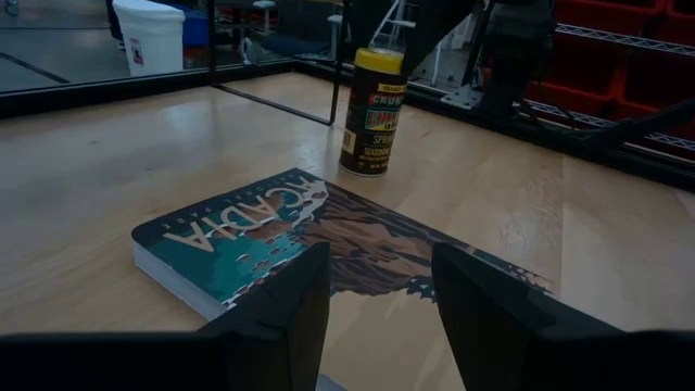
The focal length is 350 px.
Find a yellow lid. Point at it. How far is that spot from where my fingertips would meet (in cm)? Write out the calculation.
Where the fingertips would meet: at (382, 259), depth: about 11.0 cm
Yellow lid: at (380, 60), depth: about 28.3 cm
Ahead = object depth - fingertip depth = 28.3 - 11.0 = 17.3 cm
Right of the fingertips: about 1.4 cm
Down from the fingertips: about -13.0 cm
Distance = sqrt(ahead^2 + right^2 + down^2) = sqrt(17.3^2 + 1.4^2 + (-13.0)^2) = 21.7 cm
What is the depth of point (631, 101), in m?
1.355
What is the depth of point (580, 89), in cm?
143.8
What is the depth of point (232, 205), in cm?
23.9
